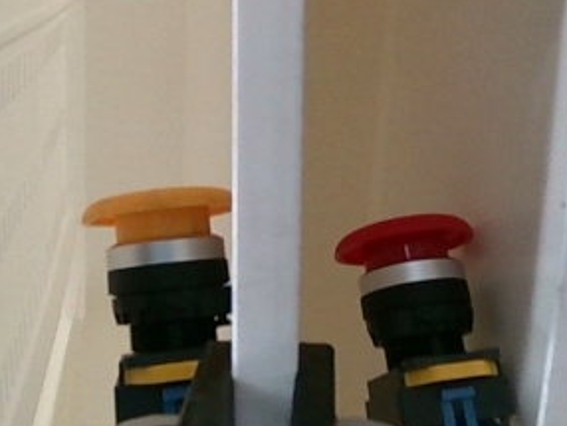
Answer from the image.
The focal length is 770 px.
(1) Can you tell how far the point at <514, 363> is from the camera?
Solution: 181 millimeters
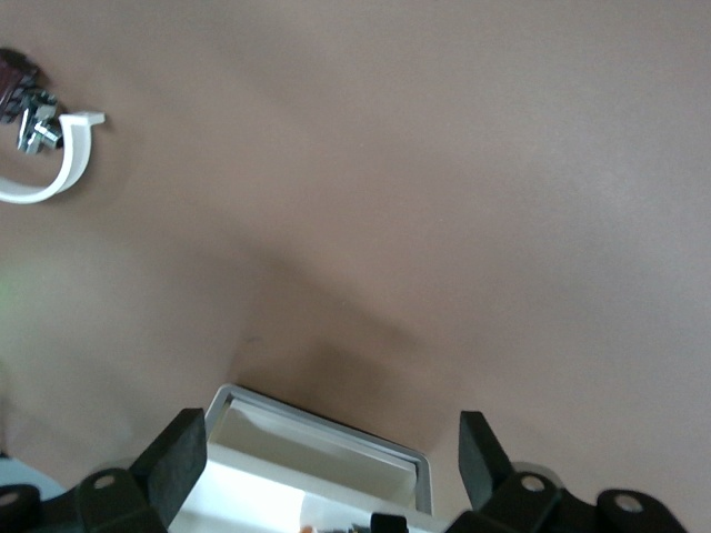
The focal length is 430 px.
(2) Can you tell how far the point at <600, 57> is from the camera?
Solution: 320 millimeters
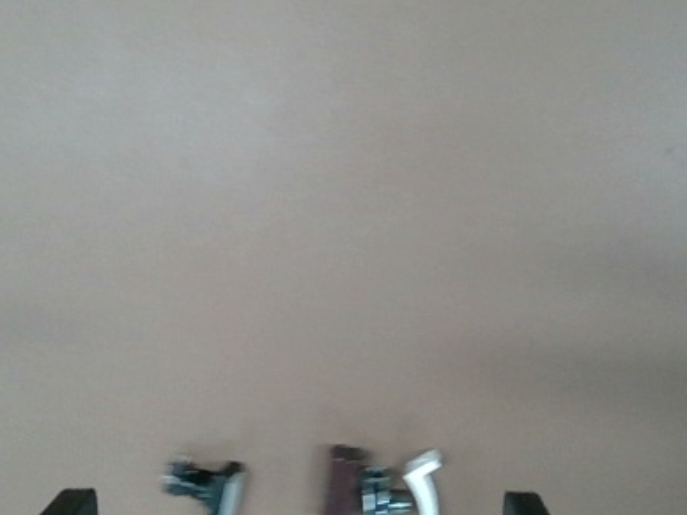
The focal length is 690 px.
(3) Can you tell how far the point at <402, 16> is from the camera?
Solution: 533 millimeters
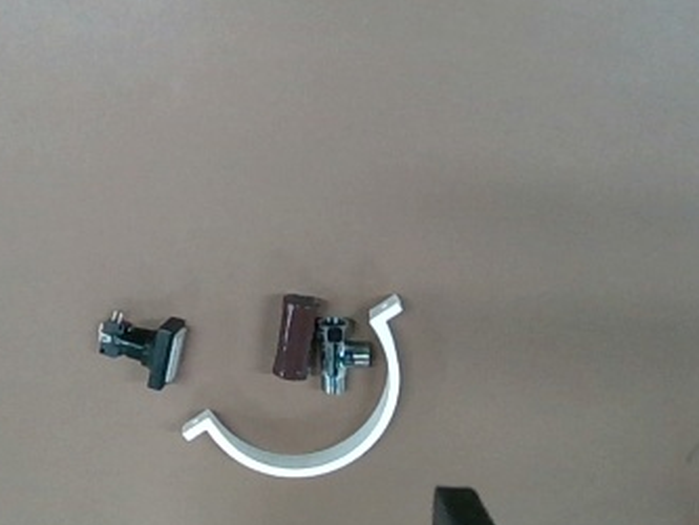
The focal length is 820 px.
(4) Can you tell how far the point at <544, 110> is from the camera?
Solution: 614 millimeters
